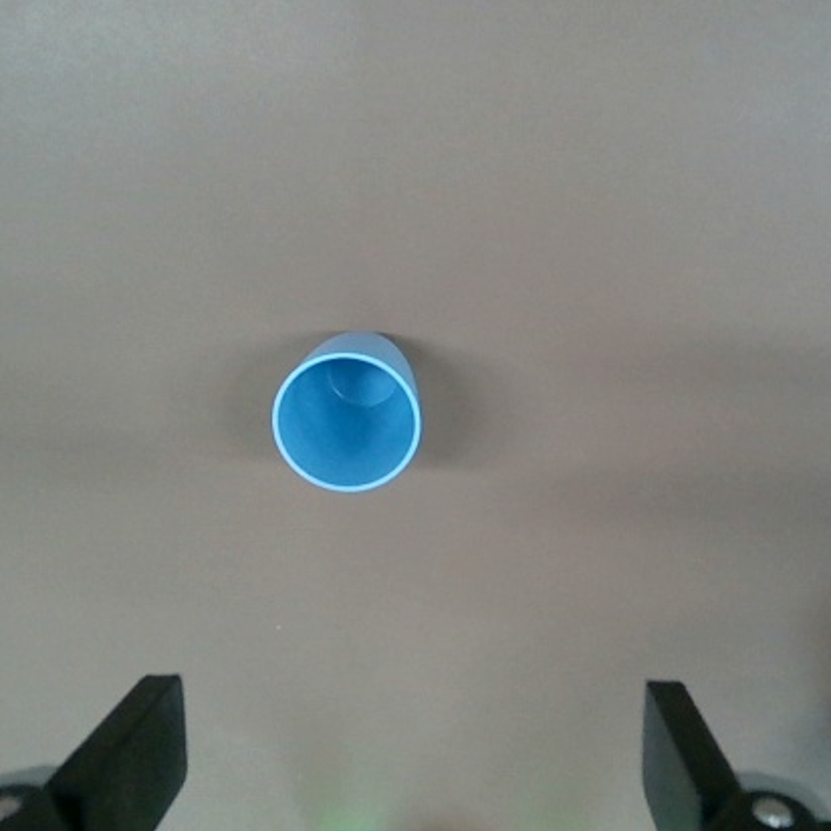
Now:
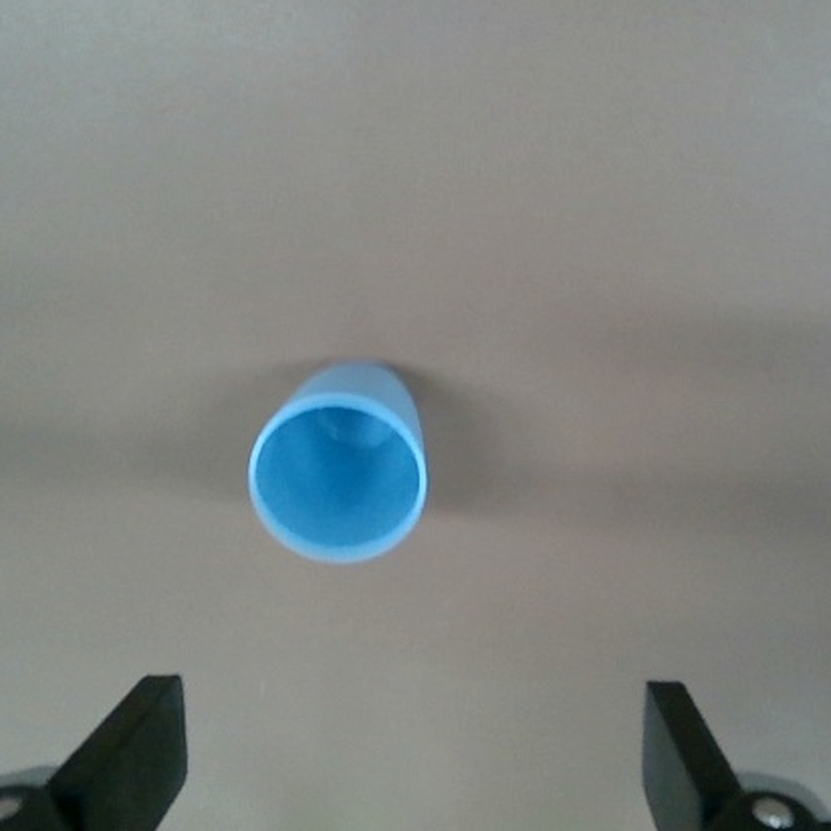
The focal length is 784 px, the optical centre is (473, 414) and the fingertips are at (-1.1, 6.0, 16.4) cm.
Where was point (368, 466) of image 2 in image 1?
[370, 421]
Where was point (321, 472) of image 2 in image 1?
[331, 422]
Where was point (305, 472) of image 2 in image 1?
[317, 421]
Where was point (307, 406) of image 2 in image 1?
[320, 360]
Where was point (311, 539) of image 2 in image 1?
[322, 474]
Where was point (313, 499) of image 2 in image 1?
[324, 443]
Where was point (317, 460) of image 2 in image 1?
[327, 412]
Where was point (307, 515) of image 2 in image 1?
[319, 455]
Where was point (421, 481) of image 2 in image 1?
[416, 424]
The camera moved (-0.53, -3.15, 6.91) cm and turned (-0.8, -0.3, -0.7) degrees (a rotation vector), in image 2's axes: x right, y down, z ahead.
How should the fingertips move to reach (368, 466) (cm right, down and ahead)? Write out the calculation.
In image 1: (370, 421)
Lens distortion: small
Without the rotation = (370, 421) rotated by (0.8, 0.3, 0.7) degrees = (374, 409)
Parallax in y = 409 - 466 = -57 px
Pixels from centre = 409 - 414 = -5 px
Depth = (focal length * move down - pixels from centre * move ahead) / parallax = (784 * (-3.15) - (-5) * 6.91) / (-57) = (-2469.6 - (-34.55)) / (-57) = -2435.05 / (-57) = 42.7 cm
Right of the camera = (x - centre x) * depth / focal length = (368 - 473) * 42.7 / 784 = -5.7 cm
Down from the camera = (y - centre y) * depth / focal length = (466 - 414) * 42.7 / 784 = 2.8 cm
Offset = (right, down, depth) - fingertips = (-5.7, 2.8, 42.7) - (-1.1, 6.0, 16.4) = (-4.6, -3.2, 26.3) cm
Between the fingers? no
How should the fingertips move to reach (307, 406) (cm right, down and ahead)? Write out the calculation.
In image 1: (320, 360)
Lens distortion: small
Without the rotation = (320, 360) rotated by (0.8, 0.3, 0.7) degrees = (325, 347)
Parallax in y = 347 - 406 = -59 px
Pixels from centre = 347 - 414 = -67 px
Depth = (focal length * move down - pixels from centre * move ahead) / parallax = (784 * (-3.15) - (-67) * 6.91) / (-59) = (-2469.6 - (-462.97)) / (-59) = -2006.63 / (-59) = 34.0 cm
Right of the camera = (x - centre x) * depth / focal length = (307 - 473) * 34.0 / 784 = -7.2 cm
Down from the camera = (y - centre y) * depth / focal length = (406 - 414) * 34.0 / 784 = -0.3 cm
Offset = (right, down, depth) - fingertips = (-7.2, -0.3, 34.0) - (-1.1, 6.0, 16.4) = (-6.1, -6.3, 17.6) cm
Between the fingers? no
